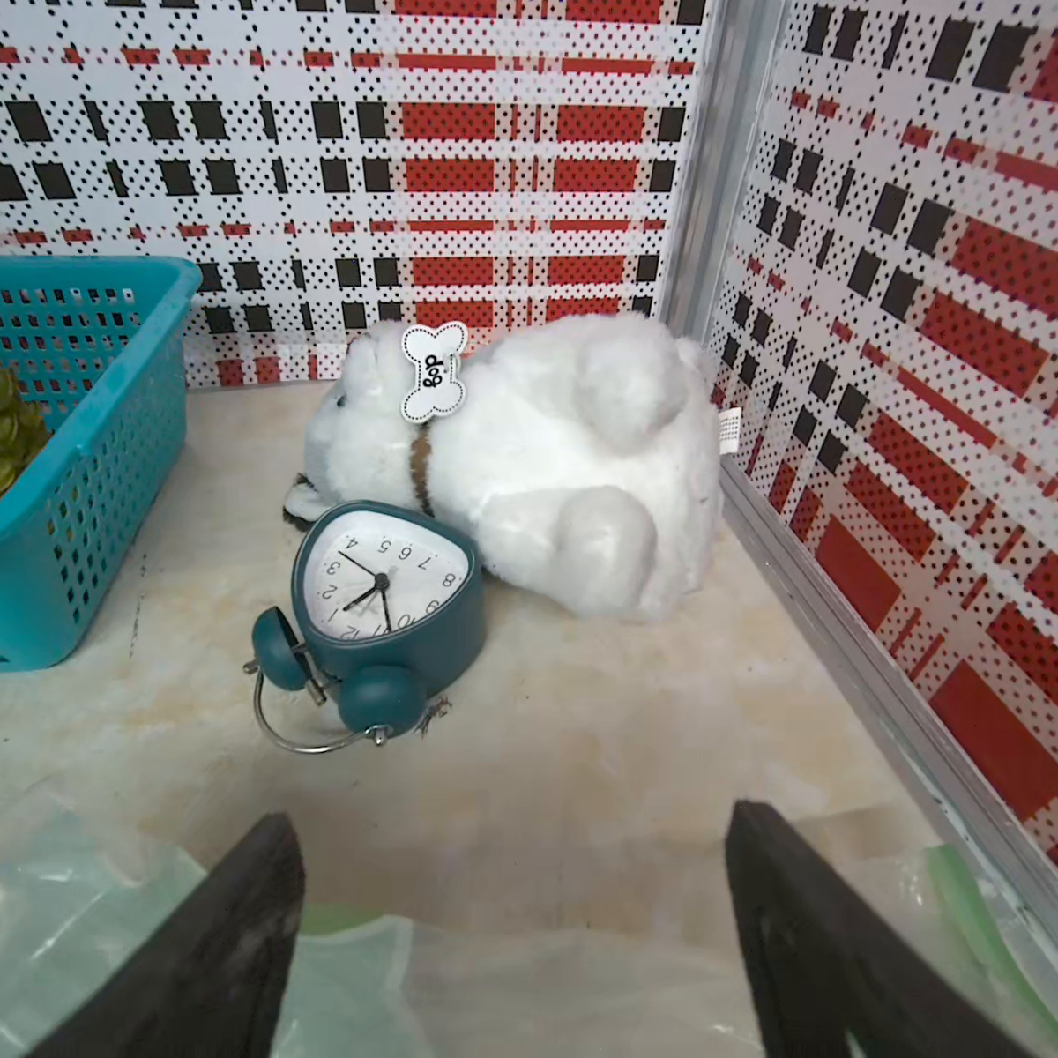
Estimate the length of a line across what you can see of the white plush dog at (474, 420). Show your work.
True size ≈ 21.1 cm
Edges: (340, 376), (721, 501)
Size in the image = √((721 − 340)² + (501 − 376)²) = 401 px
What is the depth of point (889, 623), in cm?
36.9
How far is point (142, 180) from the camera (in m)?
0.423
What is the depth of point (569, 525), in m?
0.242
